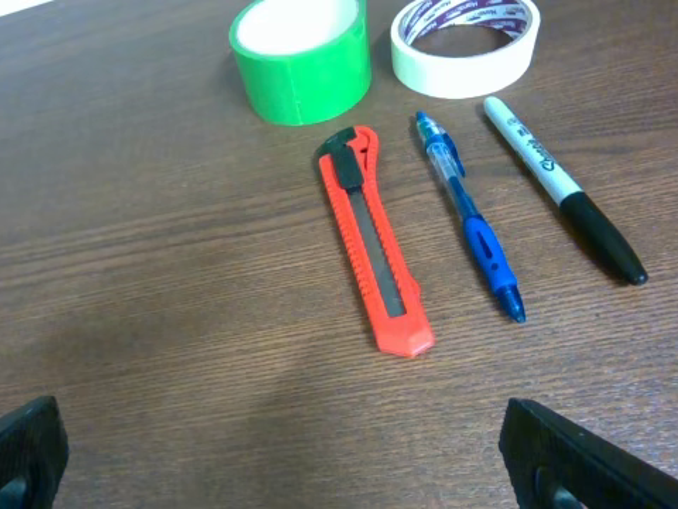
Does the white tape roll at (468, 77) have to shift right or left so it's in the horizontal middle of the photo?
A: left
B: right

A: left

Would the gripper fingertips overshoot the white tape roll at (468, 77) given a forward move of 0.1 m?
A: No
B: Yes

A: No

The red utility knife at (349, 150): which way does the white tape roll at (468, 77) have to move to get there, right or left?
A: left
B: right

A: left

